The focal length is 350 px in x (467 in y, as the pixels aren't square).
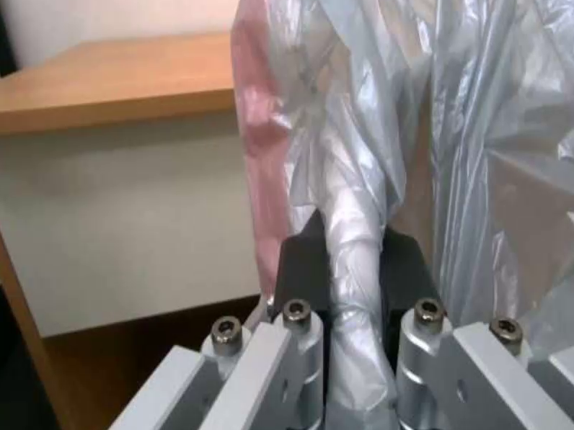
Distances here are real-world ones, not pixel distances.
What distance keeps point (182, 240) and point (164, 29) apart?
352 mm

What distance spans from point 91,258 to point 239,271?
12.9cm

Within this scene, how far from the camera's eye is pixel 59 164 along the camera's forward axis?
286 mm

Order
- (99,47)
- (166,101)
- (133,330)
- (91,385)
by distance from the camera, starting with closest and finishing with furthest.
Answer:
(166,101)
(91,385)
(99,47)
(133,330)

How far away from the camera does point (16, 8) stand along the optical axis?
533mm

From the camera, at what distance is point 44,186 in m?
0.290

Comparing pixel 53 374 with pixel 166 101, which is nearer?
pixel 166 101

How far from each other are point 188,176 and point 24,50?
427 millimetres

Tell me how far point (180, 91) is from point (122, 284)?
0.493 ft

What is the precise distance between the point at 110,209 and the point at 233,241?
10.4 cm

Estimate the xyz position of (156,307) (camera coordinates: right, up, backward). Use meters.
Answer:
(-0.125, -0.067, -0.345)

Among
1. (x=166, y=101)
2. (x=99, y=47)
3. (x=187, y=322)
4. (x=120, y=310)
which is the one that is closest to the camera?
(x=166, y=101)

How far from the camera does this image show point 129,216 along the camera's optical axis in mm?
309

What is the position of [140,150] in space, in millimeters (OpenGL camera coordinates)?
(-117, 39, -290)

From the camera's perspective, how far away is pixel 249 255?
341mm

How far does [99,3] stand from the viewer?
0.545 m

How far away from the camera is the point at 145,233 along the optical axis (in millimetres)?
316

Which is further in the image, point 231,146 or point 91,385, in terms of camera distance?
point 91,385

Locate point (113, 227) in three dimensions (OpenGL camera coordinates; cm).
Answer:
(-14.8, -0.8, -31.1)

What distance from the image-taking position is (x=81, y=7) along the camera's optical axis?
1.786ft

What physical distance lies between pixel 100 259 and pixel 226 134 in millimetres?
141

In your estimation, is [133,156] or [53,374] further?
[53,374]

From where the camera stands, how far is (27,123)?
26.0 cm
